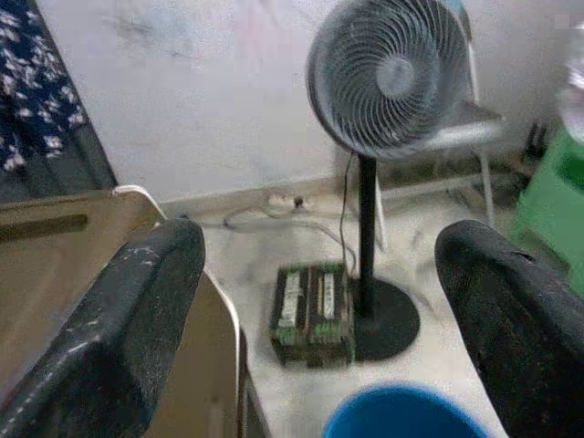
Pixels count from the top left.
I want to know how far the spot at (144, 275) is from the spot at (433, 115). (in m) 0.61 m
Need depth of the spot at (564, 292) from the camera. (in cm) 6 cm
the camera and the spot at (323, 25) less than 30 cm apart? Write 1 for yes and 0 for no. 0
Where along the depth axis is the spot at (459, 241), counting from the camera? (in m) 0.09 m
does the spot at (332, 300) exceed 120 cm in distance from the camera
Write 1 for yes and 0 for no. 0
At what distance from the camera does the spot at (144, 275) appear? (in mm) 66 mm
